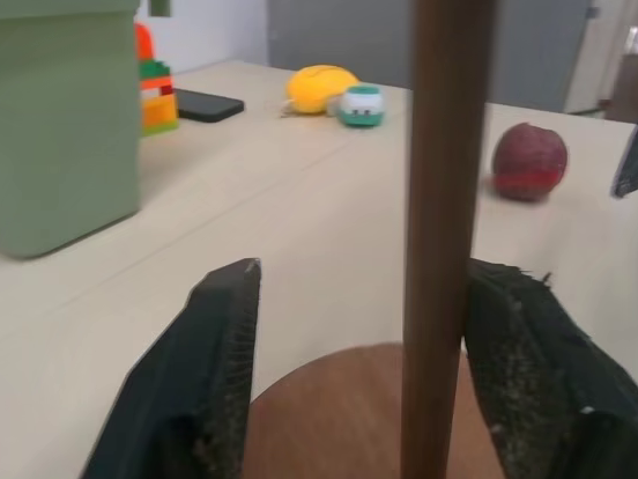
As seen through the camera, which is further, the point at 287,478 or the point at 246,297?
the point at 287,478

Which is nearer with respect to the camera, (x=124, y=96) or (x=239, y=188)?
(x=124, y=96)

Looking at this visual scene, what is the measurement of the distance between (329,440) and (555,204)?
10.40 inches

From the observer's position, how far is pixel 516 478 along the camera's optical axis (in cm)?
7.3

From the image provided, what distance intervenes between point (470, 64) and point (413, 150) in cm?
1.5

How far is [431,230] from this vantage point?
7.6cm

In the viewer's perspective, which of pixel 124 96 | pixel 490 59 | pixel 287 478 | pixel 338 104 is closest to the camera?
pixel 490 59

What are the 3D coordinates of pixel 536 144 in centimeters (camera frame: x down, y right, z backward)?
(-6.8, 15.6, -32.5)

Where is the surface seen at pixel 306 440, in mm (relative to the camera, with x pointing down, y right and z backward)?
(71, -4, -162)

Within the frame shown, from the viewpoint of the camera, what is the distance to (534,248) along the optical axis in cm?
28.6

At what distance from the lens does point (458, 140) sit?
70mm

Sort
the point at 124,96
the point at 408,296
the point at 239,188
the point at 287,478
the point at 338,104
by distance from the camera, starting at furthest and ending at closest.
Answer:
1. the point at 338,104
2. the point at 239,188
3. the point at 124,96
4. the point at 287,478
5. the point at 408,296

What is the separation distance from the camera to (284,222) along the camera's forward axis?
0.318 m

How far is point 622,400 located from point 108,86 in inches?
11.17

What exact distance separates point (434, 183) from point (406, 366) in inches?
1.68

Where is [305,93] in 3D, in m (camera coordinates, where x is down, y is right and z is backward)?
(-0.164, -0.015, -0.509)

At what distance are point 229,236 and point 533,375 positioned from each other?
10.03 inches

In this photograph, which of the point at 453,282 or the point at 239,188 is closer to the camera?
the point at 453,282

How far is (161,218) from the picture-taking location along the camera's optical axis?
0.325m

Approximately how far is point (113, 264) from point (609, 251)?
1.004 feet

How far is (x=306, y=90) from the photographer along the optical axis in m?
0.509

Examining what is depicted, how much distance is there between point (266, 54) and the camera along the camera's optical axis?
33.20 inches

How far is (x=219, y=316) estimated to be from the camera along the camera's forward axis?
7.2 cm
